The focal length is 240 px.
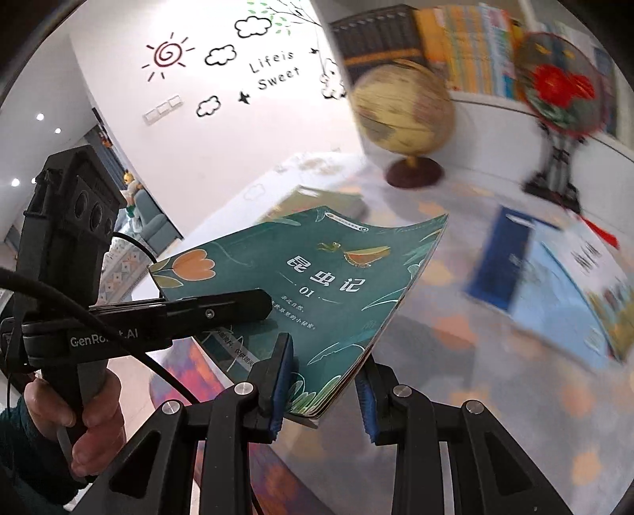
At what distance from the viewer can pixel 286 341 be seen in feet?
0.361

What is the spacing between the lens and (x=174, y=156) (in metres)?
1.136

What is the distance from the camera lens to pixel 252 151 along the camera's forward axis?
1.453 metres

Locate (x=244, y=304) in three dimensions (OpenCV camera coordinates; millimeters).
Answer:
(-43, 14, 134)

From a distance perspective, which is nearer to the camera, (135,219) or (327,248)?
(327,248)

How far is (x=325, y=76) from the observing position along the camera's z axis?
5.057 ft

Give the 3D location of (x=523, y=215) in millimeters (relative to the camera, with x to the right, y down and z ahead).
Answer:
(352, -110, 300)

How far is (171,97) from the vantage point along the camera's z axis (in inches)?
36.60

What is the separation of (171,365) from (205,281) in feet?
0.956

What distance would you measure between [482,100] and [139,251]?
5.954 feet

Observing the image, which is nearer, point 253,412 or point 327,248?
point 253,412

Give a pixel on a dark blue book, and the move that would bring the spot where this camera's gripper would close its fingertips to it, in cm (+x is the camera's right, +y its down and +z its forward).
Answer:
(507, 258), offset (26.3, -6.7, 13.8)

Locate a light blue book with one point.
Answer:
(562, 301)

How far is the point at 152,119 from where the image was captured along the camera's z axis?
92.1cm

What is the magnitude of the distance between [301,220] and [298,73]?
193.4 cm

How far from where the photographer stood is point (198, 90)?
1.017m

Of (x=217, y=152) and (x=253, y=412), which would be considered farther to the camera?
(x=217, y=152)

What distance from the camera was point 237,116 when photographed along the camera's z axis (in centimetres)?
127.6

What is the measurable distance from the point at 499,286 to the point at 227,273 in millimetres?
306
